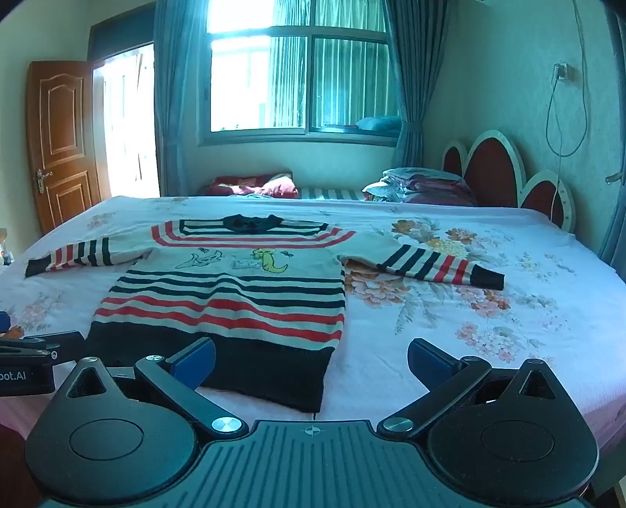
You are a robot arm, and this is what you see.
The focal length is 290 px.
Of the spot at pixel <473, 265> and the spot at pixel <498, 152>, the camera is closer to the spot at pixel <473, 265>.
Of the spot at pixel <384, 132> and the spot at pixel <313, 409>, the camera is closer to the spot at pixel <313, 409>.
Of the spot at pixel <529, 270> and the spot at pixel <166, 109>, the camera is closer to the spot at pixel <529, 270>.
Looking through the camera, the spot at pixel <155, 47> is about 1.53 m away.
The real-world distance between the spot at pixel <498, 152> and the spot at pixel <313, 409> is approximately 1.78 m.
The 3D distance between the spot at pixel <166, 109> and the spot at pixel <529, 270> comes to 2.44 m.
